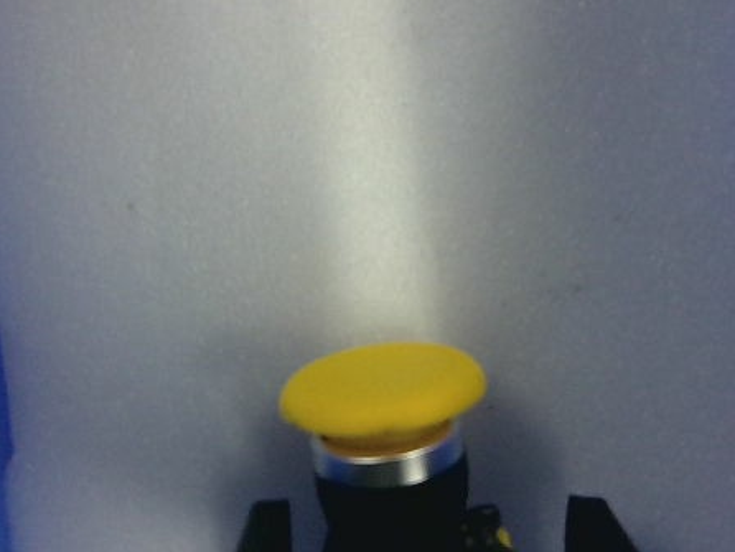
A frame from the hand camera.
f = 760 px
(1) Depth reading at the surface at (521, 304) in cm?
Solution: 16.4 centimeters
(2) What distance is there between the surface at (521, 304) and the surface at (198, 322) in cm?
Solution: 7.0 centimeters
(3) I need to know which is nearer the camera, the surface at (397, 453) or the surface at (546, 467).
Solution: The surface at (397, 453)
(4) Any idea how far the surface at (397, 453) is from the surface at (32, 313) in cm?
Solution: 8.5 centimeters
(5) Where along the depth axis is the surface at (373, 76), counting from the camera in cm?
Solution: 15.9 centimeters
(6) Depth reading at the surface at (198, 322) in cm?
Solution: 16.4 centimeters
